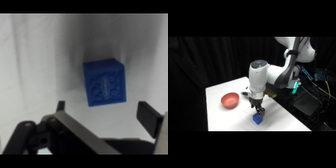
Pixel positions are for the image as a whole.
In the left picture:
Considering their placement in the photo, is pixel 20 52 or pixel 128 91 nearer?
pixel 20 52

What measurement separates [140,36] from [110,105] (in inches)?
4.92

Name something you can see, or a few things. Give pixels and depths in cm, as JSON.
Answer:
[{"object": "blue cube", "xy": [105, 82], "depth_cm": 18.1}]

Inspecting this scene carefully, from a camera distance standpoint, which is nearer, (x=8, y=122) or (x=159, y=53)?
(x=159, y=53)

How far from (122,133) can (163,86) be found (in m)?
0.114

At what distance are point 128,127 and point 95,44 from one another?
16.8cm

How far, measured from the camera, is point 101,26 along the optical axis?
0.687 feet

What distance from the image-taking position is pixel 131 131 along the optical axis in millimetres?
269

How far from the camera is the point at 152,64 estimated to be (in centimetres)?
23.0

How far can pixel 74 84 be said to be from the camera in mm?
236

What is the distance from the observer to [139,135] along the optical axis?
27.2cm

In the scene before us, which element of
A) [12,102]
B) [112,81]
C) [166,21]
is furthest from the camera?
[12,102]

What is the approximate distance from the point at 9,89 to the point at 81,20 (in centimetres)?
17.0

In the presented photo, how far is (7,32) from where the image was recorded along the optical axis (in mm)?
207

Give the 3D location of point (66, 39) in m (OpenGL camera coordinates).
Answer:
(-0.028, 0.070, -0.214)

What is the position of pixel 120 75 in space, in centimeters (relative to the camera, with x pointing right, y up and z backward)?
(4.7, 1.1, -17.9)

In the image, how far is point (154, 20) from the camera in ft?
0.689

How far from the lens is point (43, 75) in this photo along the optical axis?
0.230 meters
